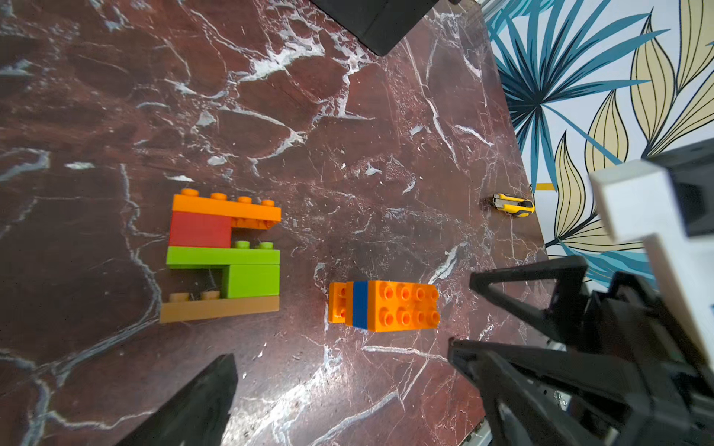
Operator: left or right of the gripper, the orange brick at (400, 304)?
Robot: Right.
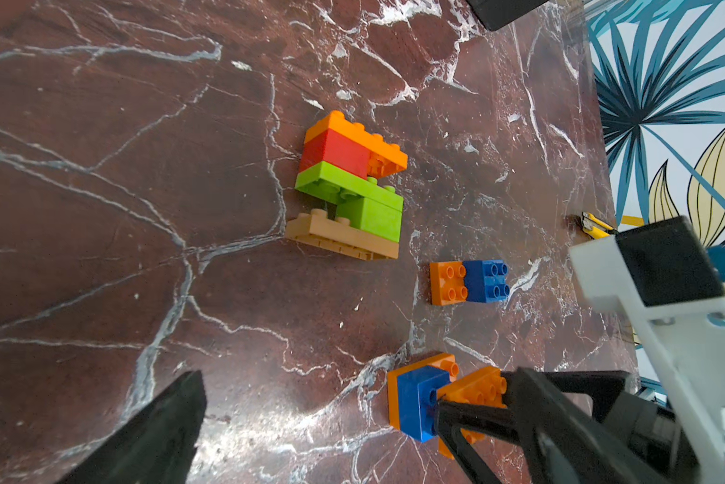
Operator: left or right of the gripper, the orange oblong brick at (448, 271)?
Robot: Right.
